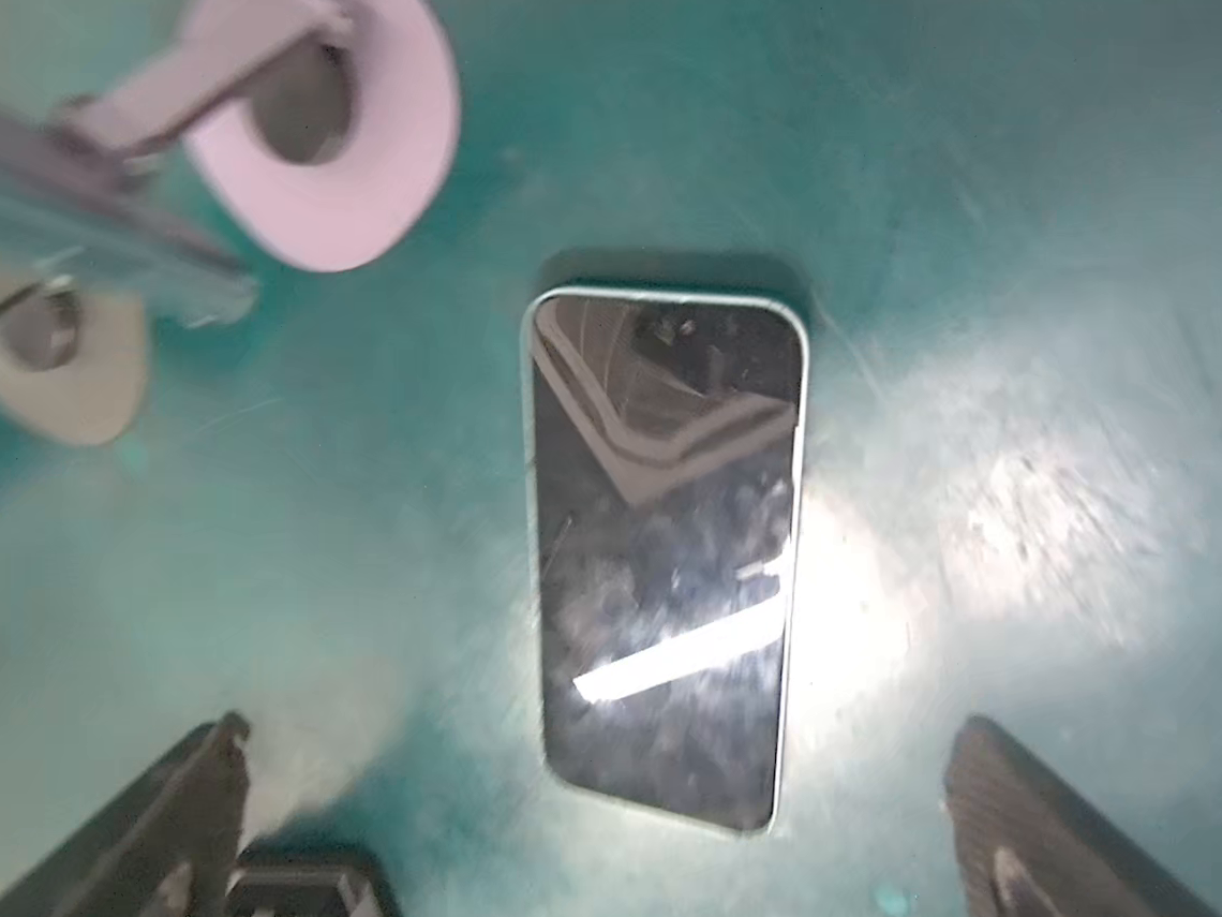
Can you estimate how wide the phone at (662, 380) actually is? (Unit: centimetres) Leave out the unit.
7.3

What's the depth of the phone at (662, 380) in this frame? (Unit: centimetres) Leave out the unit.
19.0

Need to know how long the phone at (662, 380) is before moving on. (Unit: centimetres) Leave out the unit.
15.1

